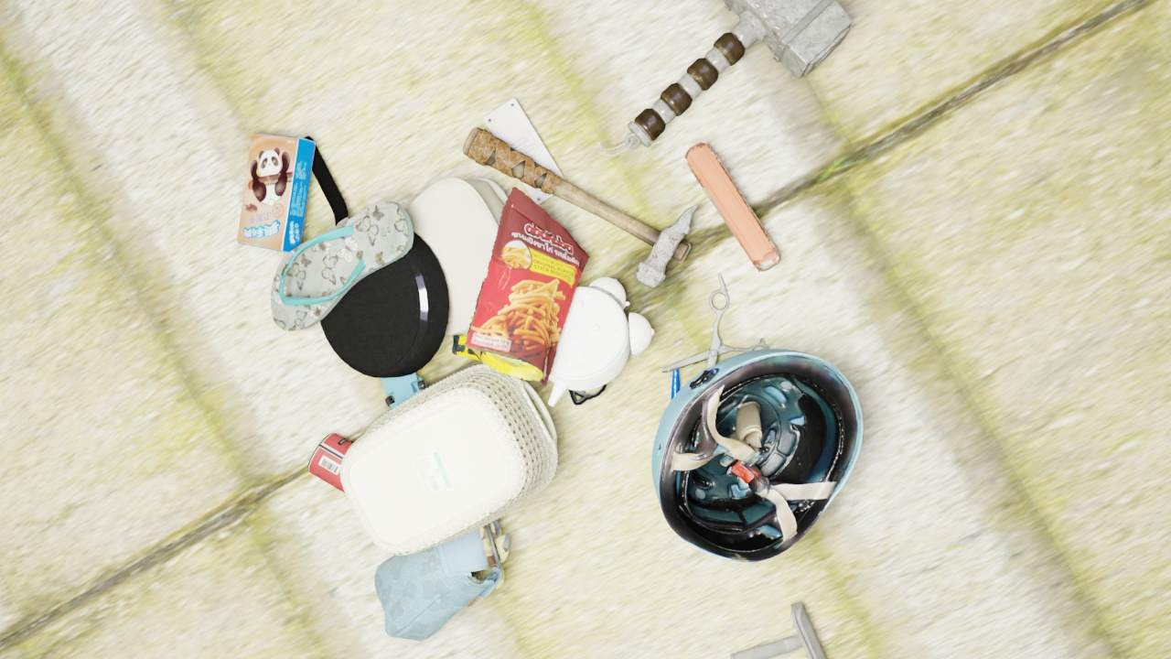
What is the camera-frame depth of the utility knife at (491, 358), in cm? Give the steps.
Opposite edges: (452, 341), (542, 377)
True size across the line of sight ≈ 12.9 cm
Size in pixels = sqrt((542 - 452)^2 + (377 - 341)^2) = 97 px
Focal length ≈ 840 px
Depth = focal length * true size / size in pixels = 840 * 12.9 / 97 = 111.7 cm
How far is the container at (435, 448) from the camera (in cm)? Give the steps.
Opposite edges: (355, 510), (547, 407)
True size across the line of sight ≈ 25.8 cm
Size in pixels = sqrt((547 - 355)^2 + (510 - 407)^2) = 218 px
Depth = focal length * true size / size in pixels = 840 * 25.8 / 218 = 99.4 cm
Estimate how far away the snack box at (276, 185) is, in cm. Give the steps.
Opposite edges: (284, 136), (267, 248)
True size across the line of sight ≈ 15.2 cm
Size in pixels = sqrt((284 - 267)^2 + (248 - 136)^2) = 113 px
Depth = focal length * true size / size in pixels = 840 * 15.2 / 113 = 113.0 cm
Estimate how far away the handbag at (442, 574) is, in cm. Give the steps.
Opposite edges: (376, 591), (510, 545)
True size across the line of sight ≈ 18.5 cm
Size in pixels = sqrt((510 - 376)^2 + (591 - 545)^2) = 142 px
Depth = focal length * true size / size in pixels = 840 * 18.5 / 142 = 109.4 cm
